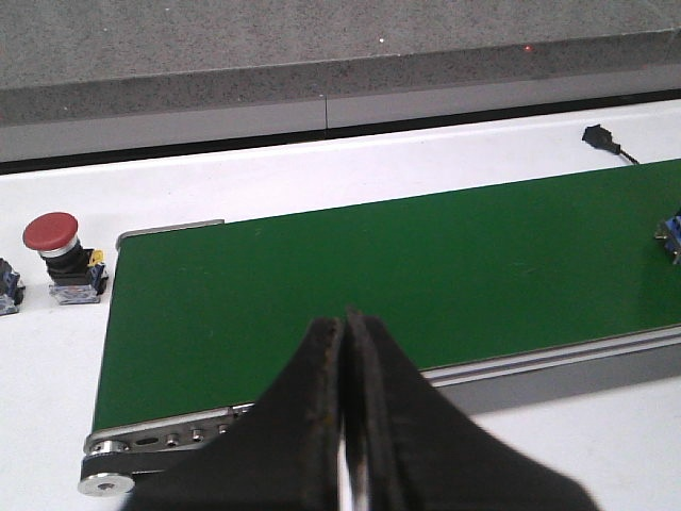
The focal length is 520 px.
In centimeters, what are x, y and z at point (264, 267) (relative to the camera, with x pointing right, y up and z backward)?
(-5.5, -2.5, -37.0)

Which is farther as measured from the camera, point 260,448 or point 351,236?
point 351,236

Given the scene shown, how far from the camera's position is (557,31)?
1.805ft

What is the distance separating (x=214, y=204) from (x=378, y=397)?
458 mm

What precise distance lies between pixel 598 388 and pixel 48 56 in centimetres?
57.5

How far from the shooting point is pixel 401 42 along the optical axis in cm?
54.1

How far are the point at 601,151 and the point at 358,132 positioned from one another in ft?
0.864

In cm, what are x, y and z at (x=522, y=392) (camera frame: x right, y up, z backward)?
(12.2, -10.8, -35.3)

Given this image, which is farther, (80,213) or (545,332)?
(80,213)

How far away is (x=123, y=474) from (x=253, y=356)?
0.090 meters

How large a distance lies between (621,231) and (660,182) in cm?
7.3

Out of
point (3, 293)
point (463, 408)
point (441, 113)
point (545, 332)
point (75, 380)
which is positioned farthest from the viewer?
point (441, 113)

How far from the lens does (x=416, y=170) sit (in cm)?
54.9

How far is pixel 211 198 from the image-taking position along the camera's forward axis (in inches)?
20.59

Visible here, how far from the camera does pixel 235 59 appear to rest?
1.710 ft

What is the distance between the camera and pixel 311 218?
402mm

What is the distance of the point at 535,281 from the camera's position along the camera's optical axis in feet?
1.166

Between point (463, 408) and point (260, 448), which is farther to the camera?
point (463, 408)

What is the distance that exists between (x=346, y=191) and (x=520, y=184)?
17.5 cm

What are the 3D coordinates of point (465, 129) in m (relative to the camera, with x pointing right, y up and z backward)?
(0.142, 0.117, -0.598)

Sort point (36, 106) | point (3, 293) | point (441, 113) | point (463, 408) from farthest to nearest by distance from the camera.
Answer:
point (441, 113) → point (36, 106) → point (3, 293) → point (463, 408)

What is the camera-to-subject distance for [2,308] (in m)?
0.422

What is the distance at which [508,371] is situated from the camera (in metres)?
0.326
